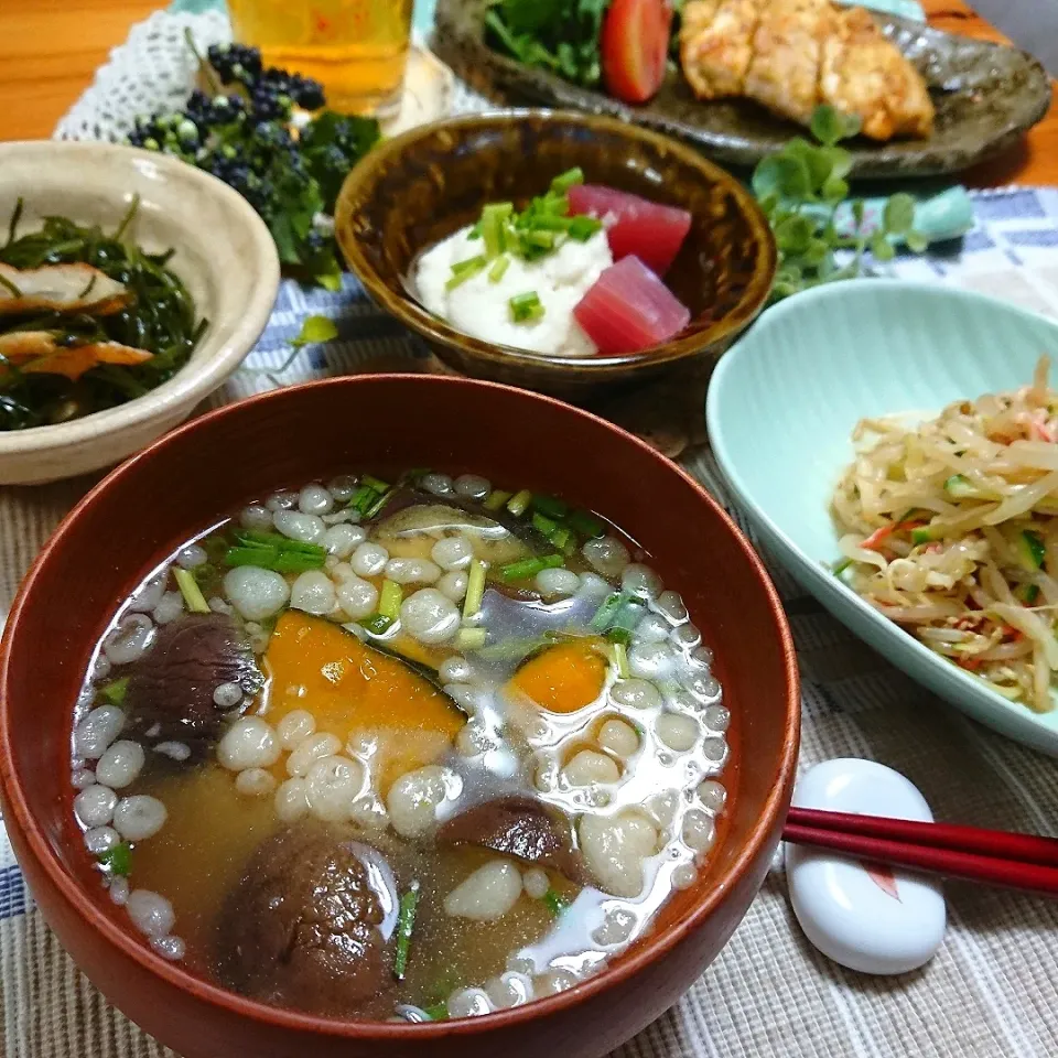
**Question:** Is the chopped green onion near x=405, y=929 more remote from the camera than the grilled chicken piece near x=874, y=81? Return a boolean.
**Answer:** False

**Question:** which one is more distant the white ceramic chopstick rest or the spot at x=921, y=521
**Answer:** The spot at x=921, y=521

**Question:** Distance from the green leaf sprig near x=816, y=206 to the chopped green onion near x=405, y=929?
**Answer:** Approx. 26.9 centimetres

**Question:** Tell me how far into the scene the brown glazed ceramic bowl near x=524, y=170 sits, measured from the camera.
**Answer:** Approx. 40.1 centimetres

**Question:** Which is nearer in depth, the spot at x=852, y=244 or the spot at x=492, y=567?
**Answer:** The spot at x=492, y=567

